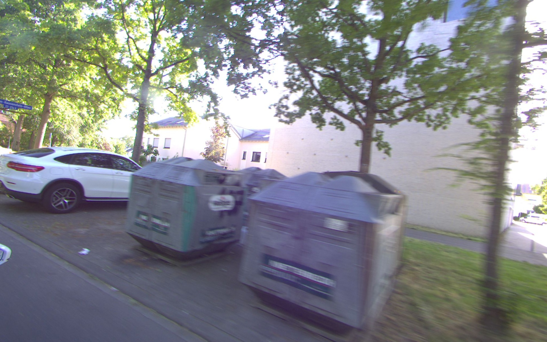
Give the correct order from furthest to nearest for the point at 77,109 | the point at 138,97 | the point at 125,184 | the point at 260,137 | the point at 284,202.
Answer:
the point at 260,137
the point at 77,109
the point at 138,97
the point at 125,184
the point at 284,202

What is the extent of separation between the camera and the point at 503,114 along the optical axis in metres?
3.31

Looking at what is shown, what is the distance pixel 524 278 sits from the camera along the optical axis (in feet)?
18.9

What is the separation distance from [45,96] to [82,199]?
1916cm

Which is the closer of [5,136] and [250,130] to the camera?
[250,130]

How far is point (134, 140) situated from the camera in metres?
14.7

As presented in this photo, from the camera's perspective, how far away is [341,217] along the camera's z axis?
8.92 feet

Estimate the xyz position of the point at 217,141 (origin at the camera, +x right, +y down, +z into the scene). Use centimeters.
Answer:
(-730, -454, 3582)

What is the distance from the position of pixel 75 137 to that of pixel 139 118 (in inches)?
1637

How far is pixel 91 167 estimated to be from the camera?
734cm

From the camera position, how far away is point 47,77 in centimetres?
1914

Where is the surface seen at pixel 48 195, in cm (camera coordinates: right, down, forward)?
(-524, 38, 650)

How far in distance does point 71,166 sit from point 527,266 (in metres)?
12.4

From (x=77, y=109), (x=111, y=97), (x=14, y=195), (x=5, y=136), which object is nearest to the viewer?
(x=14, y=195)

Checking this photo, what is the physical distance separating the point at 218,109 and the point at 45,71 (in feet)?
41.4

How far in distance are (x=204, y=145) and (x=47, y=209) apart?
110ft

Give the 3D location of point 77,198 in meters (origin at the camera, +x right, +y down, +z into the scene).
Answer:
(-4.93, 0.48, 7.03)

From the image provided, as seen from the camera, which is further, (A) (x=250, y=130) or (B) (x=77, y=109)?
(A) (x=250, y=130)

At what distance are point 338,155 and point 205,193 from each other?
654 inches

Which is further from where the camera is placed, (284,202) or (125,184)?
(125,184)

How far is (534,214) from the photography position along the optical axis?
215 feet

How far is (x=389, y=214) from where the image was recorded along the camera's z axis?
3407 mm

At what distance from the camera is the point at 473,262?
6.72 meters
